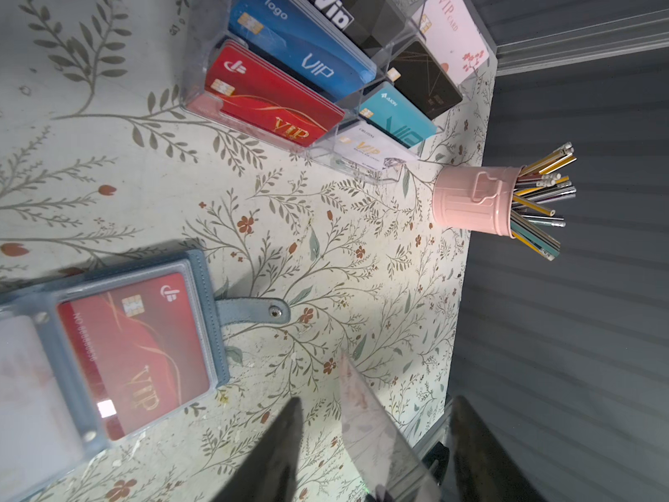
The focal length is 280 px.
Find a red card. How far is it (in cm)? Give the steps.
Location: (131, 328)
Endpoints: (117, 287), (168, 412)
Apparent size = √((168 - 117)² + (412 - 287)²) = 135 px
Real size ≈ 8.5 cm
Distance = focal length × real size / apparent size = 280 × 8.5 / 135 = 17.6 cm
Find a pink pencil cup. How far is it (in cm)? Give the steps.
Location: (471, 203)
Endpoints: (432, 195), (511, 202)
Apparent size = √((511 - 432)² + (202 - 195)²) = 79 px
Real size ≈ 11.2 cm
Distance = focal length × real size / apparent size = 280 × 11.2 / 79 = 39.7 cm
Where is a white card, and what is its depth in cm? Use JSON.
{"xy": [454, 42], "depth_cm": 22.0}
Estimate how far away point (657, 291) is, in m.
0.462
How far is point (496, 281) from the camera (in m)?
0.620
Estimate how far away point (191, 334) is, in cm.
18.7
